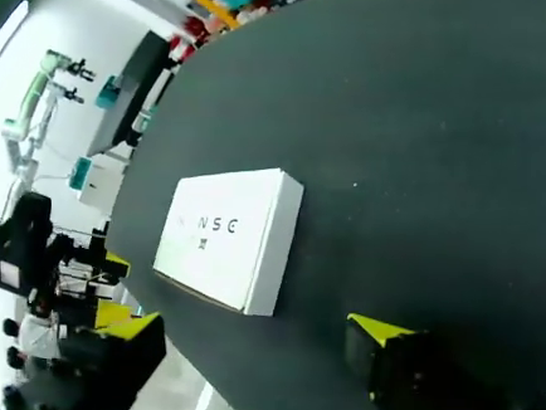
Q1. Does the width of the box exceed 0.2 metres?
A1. no

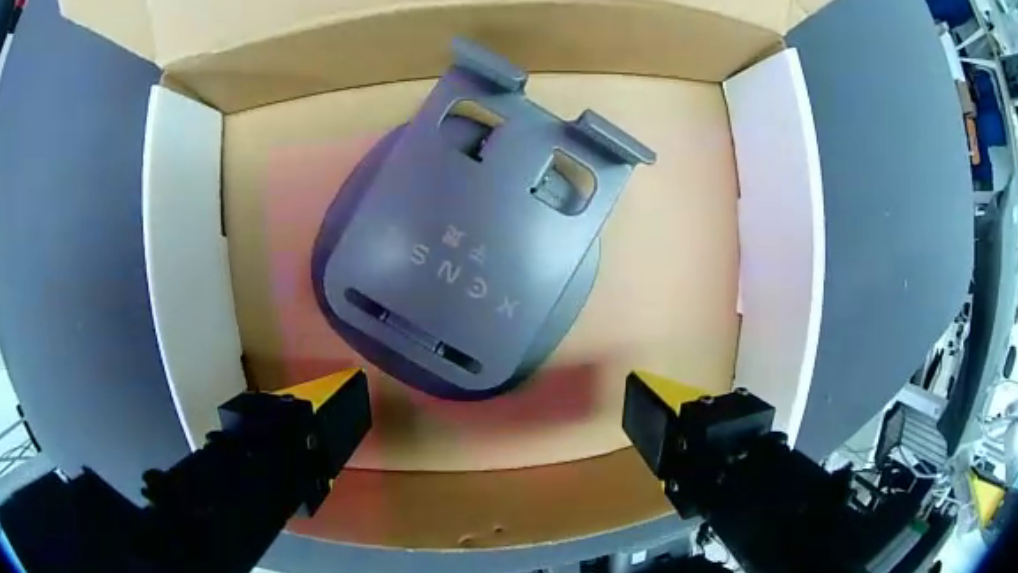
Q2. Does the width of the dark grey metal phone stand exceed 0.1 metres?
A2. no

